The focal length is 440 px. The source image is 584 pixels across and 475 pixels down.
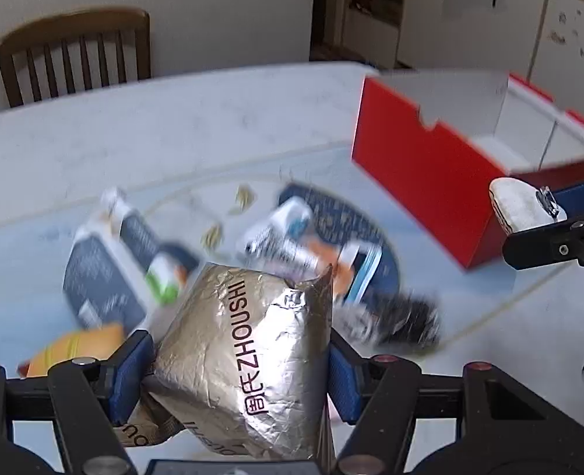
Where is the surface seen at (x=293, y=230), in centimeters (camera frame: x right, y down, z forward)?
(0.1, -0.6, 37.5)

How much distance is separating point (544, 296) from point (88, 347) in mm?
397

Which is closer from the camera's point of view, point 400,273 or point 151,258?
point 151,258

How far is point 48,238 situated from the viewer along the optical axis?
0.37 meters

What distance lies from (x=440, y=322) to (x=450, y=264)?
76mm

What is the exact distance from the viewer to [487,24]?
78.41 inches

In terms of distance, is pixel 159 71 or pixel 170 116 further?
pixel 159 71

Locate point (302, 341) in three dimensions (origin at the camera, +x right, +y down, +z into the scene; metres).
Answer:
(0.003, 0.030, 0.125)

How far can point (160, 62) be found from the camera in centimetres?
125.9

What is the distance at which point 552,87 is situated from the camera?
1.78m

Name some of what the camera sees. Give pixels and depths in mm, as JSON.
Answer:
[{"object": "plush", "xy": [520, 208], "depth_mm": 212}]

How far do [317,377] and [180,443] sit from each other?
0.17m

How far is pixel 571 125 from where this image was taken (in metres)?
0.49

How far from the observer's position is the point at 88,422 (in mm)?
69

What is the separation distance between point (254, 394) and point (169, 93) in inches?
24.09

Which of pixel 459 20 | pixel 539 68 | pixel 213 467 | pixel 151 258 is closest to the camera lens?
pixel 213 467

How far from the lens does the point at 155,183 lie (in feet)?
1.48

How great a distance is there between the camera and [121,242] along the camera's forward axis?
0.983ft
